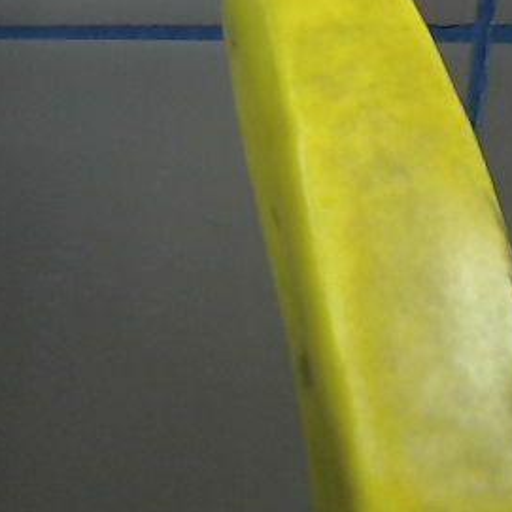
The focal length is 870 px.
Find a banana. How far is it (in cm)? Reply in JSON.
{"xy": [418, 386], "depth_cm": 13.2}
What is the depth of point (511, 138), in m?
0.428
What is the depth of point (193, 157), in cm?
52.1
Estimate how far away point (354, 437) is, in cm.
12.9
